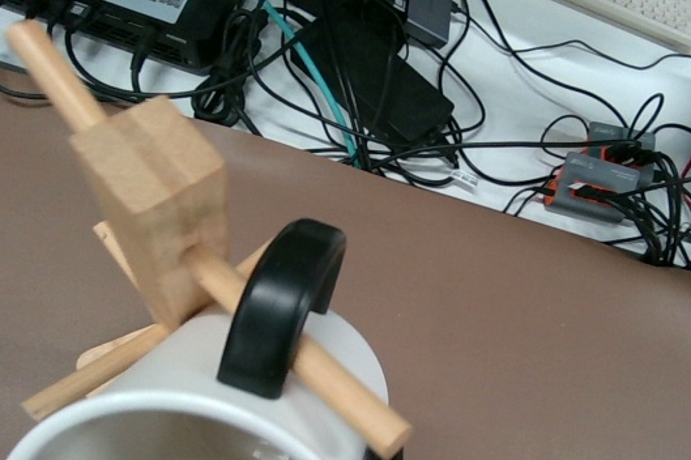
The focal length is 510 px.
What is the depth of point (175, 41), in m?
0.507
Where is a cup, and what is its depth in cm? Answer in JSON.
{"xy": [214, 451], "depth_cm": 17.8}
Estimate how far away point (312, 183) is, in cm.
51.7
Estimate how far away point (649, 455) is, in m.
0.503
